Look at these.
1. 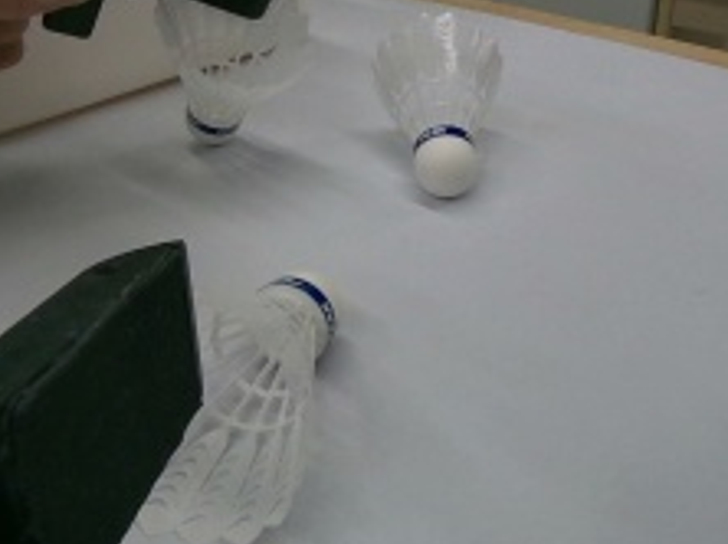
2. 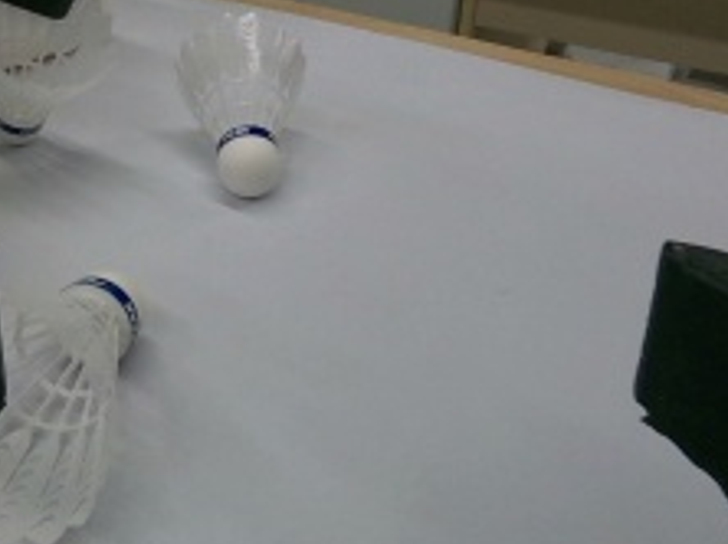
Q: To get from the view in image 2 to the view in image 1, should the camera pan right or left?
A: left
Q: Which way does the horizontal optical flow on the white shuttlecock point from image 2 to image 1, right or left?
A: right
